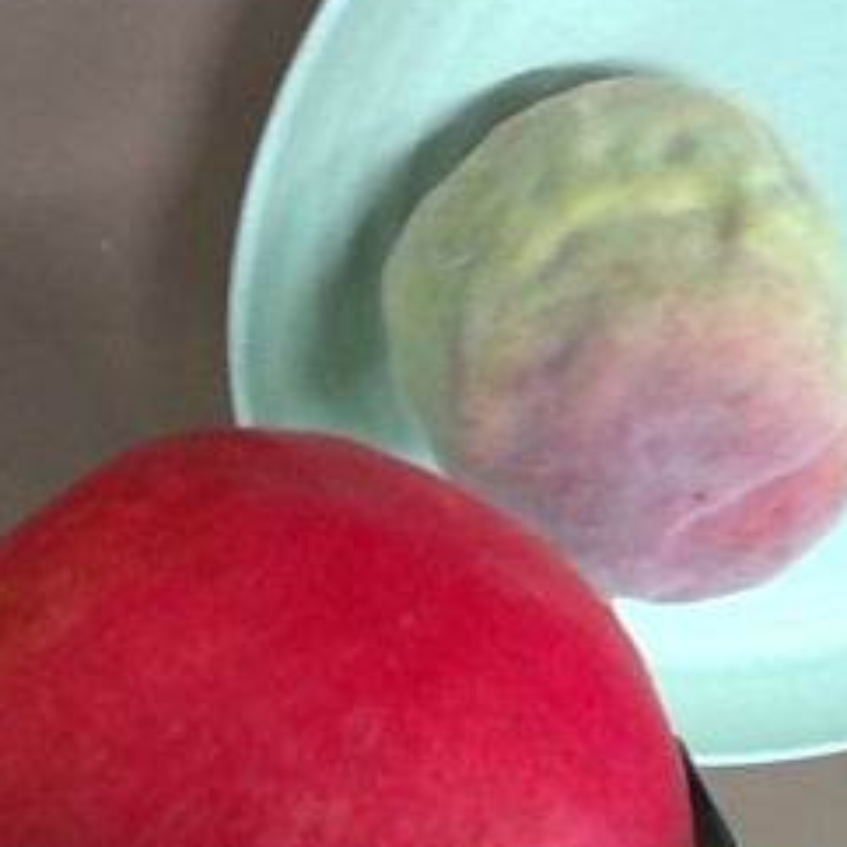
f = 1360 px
Q1. Cutting away the image from the top down, is the pink-and-yellow-green fruit at (628, 334) gone before the red apple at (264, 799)?
A1. yes

Q2. Would the lens need a shorter focus distance for the pink-and-yellow-green fruit at (628, 334) than for the red apple?
A2. no

Q3. When shrinking the frame from the left edge only, which survives the crop longest, the red apple or the pink-and-yellow-green fruit at (628, 334)?
A3. the pink-and-yellow-green fruit

Q4. Starting at the camera, which would the arm touch after the longer straight move, the pink-and-yellow-green fruit at (628, 334) or the red apple?
A4. the pink-and-yellow-green fruit

Q5. From the camera's viewpoint, would 'go right of the red apple' be a good hint for finding the pink-and-yellow-green fruit at (628, 334)?
A5. yes

Q6. If you slide a sheet of paper down over the printed photo from its top edge, which of the pink-and-yellow-green fruit at (628, 334) or the red apple gets hidden first?
A6. the pink-and-yellow-green fruit

